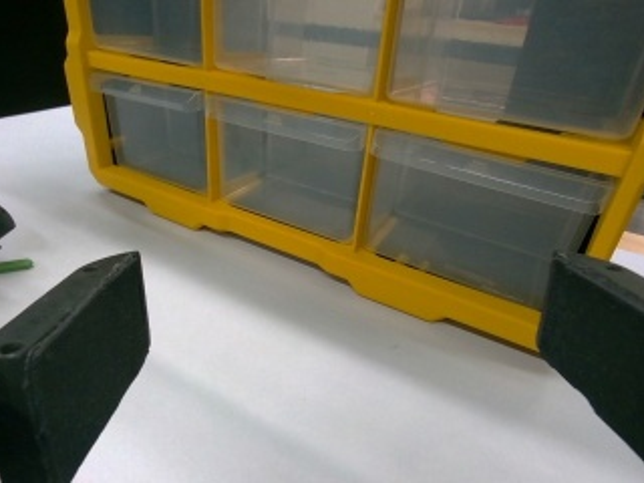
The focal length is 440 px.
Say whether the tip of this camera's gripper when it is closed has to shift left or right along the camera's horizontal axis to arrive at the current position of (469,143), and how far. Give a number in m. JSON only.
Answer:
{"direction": "right", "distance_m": 0.068}

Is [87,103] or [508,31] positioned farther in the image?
[87,103]

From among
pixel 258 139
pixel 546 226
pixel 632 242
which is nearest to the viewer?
pixel 546 226

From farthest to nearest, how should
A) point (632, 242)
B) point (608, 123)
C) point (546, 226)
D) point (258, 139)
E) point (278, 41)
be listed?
1. point (632, 242)
2. point (258, 139)
3. point (278, 41)
4. point (546, 226)
5. point (608, 123)

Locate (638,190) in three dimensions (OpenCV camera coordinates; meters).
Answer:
(0.134, -0.022, 0.190)

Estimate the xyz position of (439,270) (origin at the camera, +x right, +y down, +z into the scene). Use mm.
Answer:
(71, 18, 267)

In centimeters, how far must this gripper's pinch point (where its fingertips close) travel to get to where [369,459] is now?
11.2

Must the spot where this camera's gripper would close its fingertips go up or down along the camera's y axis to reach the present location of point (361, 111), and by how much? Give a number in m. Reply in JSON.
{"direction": "up", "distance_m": 0.077}

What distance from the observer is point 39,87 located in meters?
0.886

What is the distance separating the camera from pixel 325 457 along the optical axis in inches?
7.17

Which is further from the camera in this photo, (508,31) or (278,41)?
(278,41)

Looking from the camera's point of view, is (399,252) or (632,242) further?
(632,242)

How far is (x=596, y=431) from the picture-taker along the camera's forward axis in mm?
205

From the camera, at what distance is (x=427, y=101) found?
0.751ft

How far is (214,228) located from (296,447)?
18.7 cm

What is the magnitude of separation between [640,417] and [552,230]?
17.1 cm

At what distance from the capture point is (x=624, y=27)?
18.0cm

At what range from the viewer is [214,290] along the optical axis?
0.275 metres

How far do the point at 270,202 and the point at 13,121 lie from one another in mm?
456

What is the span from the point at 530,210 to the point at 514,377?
8.7 cm

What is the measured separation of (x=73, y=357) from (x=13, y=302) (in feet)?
0.766

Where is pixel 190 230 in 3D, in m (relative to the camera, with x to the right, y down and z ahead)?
(-0.103, -0.009, 0.339)

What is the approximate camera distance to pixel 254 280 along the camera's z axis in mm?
289

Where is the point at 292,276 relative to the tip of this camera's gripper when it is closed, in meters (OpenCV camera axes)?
(-0.024, 0.017, 0.183)

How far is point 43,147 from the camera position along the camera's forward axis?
1.563 feet

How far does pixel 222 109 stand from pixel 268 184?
0.191 ft

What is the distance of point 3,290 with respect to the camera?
258 millimetres
